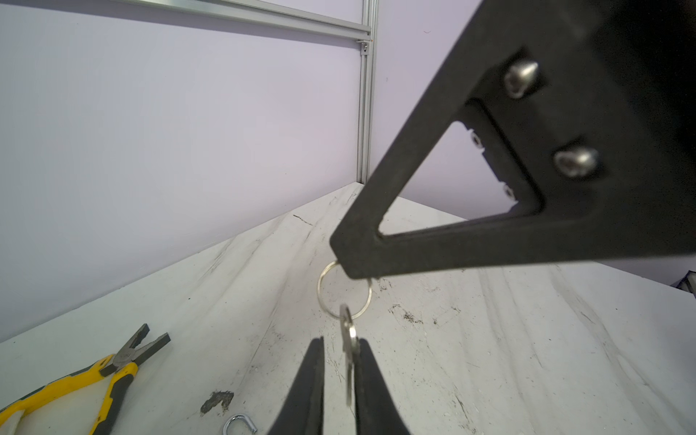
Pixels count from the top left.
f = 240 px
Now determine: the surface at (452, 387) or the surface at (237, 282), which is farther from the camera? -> The surface at (237, 282).
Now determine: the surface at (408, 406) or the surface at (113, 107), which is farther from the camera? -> The surface at (113, 107).
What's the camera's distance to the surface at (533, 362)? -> 11.8 inches, roughly.
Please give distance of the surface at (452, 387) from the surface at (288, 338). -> Straight line: 8.0 inches.
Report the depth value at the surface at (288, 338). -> Depth: 12.8 inches.
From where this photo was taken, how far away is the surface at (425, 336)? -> It's 13.0 inches away.
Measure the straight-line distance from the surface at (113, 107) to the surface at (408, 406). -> My estimate is 20.8 inches.
